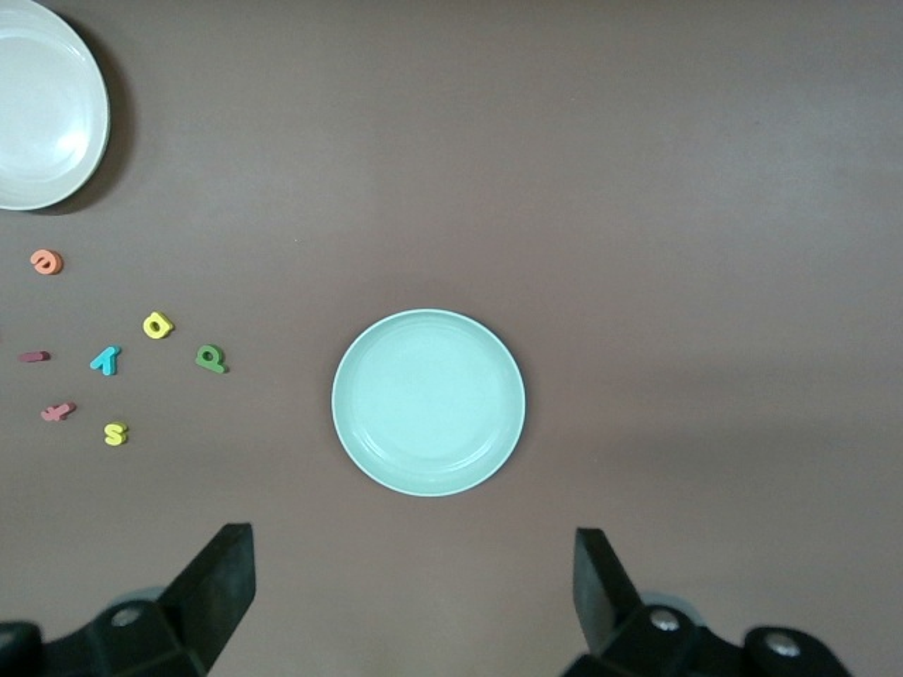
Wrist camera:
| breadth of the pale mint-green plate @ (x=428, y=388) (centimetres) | 20 |
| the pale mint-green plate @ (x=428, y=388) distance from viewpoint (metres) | 0.58 |
